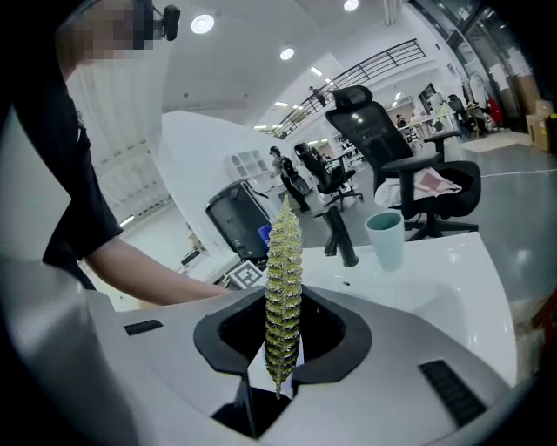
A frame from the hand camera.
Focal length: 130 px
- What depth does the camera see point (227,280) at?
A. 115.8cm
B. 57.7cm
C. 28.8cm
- C.
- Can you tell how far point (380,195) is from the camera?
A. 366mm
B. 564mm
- B.
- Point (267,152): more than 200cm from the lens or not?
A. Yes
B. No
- A.
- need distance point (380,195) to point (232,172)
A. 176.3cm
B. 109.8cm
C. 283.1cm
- C.
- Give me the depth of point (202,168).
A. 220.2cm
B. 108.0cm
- A.
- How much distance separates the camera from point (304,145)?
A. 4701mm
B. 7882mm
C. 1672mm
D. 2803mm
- C.
